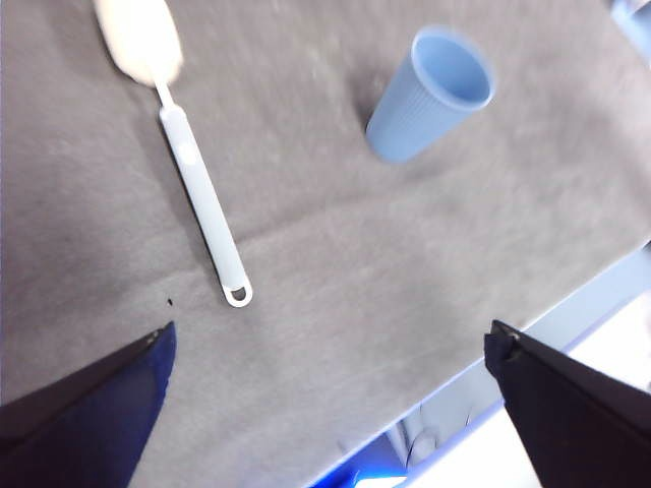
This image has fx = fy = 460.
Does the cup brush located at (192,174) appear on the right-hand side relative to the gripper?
no
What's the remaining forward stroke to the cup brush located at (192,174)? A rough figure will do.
23 cm
